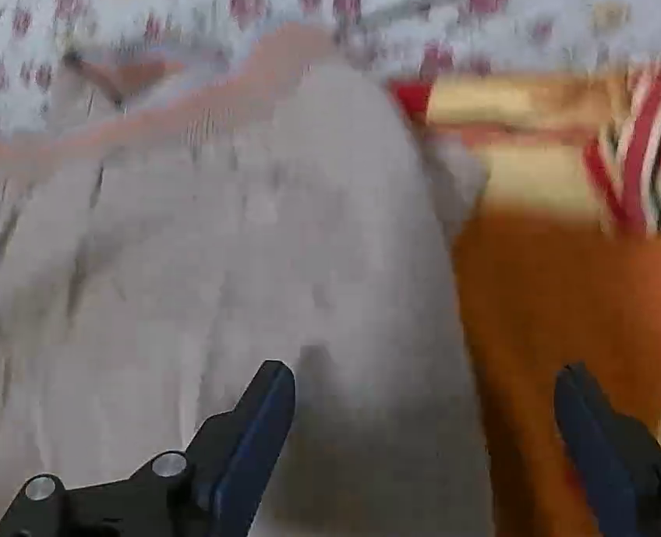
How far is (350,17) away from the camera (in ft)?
0.89

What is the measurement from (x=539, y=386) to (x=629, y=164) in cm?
13.6

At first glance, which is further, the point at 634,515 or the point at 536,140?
the point at 536,140

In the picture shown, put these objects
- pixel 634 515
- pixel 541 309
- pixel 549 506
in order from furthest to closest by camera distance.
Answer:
pixel 541 309, pixel 549 506, pixel 634 515

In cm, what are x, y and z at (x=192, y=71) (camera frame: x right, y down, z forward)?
(-9.1, -12.0, 27.4)

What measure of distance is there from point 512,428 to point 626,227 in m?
0.12

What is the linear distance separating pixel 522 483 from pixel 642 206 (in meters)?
0.15

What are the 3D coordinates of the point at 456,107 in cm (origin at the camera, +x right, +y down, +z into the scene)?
(7.5, -9.9, 27.4)

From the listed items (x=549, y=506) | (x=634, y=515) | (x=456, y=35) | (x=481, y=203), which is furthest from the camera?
(x=456, y=35)

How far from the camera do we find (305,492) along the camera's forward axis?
123 mm

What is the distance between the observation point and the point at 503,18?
257 millimetres

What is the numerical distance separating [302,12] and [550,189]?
7.44 inches

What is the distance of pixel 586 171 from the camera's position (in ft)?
0.75

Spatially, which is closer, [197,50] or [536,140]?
[536,140]

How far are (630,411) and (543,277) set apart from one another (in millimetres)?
72

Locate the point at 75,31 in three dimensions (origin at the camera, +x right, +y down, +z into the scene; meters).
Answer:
(-0.211, -0.178, 0.307)

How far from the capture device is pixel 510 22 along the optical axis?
25.8cm

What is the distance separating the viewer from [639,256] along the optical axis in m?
0.19

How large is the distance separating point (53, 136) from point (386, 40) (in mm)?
254

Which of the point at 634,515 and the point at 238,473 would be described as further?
the point at 238,473

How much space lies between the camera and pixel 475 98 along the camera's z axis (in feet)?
0.90

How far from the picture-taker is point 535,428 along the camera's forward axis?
15.6 cm

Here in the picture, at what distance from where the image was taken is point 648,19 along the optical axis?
232 millimetres
